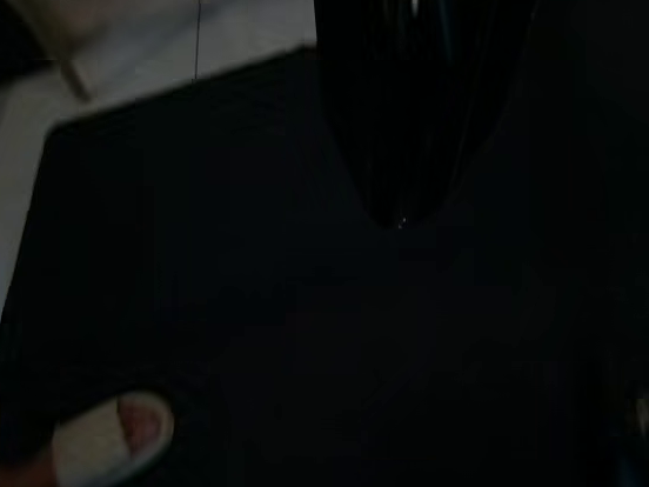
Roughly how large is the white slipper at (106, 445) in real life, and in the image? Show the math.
True span ≈ 12.8 cm
Opposite edges: (55, 471), (171, 413)
Span in the image = √((171 − 55)² + (471 − 413)²) = 130 px
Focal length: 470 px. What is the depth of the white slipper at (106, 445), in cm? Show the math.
Depth = focal length × true span / span in the image = 470 × 12.8 / 130 = 46.3 cm
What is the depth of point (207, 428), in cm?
47.4
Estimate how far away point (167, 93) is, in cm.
75.1
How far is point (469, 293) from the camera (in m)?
0.47
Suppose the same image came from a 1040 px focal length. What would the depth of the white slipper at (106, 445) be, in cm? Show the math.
Depth = focal length × true span / span in the image = 1040 × 12.8 / 130 = 102.4 cm
